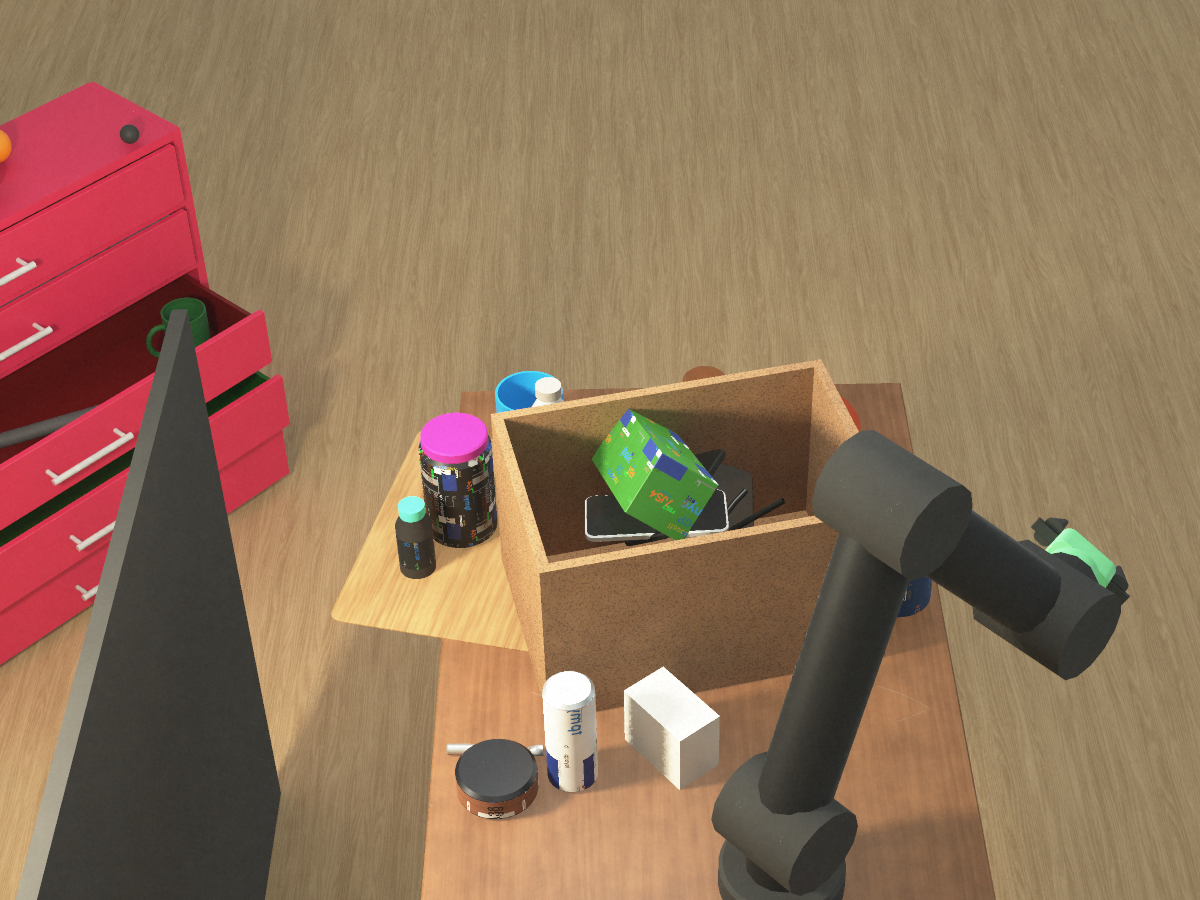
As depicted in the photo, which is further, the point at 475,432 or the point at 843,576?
the point at 475,432

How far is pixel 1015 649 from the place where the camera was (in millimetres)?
3343

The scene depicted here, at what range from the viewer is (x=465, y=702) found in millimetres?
2203

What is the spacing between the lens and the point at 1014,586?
73.01 inches

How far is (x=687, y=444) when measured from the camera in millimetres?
2309

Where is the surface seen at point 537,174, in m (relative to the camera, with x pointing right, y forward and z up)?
(-0.138, 4.470, 0.607)

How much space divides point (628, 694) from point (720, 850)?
19.6 centimetres

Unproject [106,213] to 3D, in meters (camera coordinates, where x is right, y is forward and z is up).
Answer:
(-0.811, 3.331, 0.389)

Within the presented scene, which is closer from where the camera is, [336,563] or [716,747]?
[716,747]

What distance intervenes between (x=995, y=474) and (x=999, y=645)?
431 mm

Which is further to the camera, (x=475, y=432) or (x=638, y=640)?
(x=475, y=432)

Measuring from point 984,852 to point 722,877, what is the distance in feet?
0.893

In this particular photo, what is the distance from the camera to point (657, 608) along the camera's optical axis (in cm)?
210.7

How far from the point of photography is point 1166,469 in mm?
3675

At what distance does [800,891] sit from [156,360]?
1.965m

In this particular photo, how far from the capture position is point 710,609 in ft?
6.977

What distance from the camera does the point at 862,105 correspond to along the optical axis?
4.659 meters
